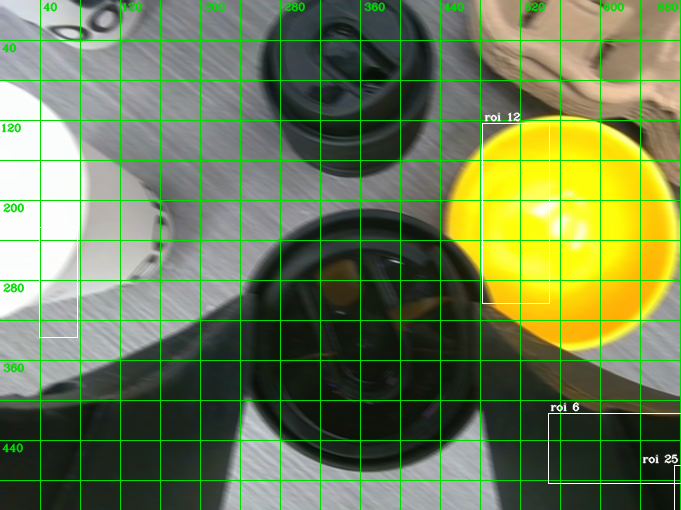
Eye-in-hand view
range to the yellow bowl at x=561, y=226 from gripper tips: 146 millimeters
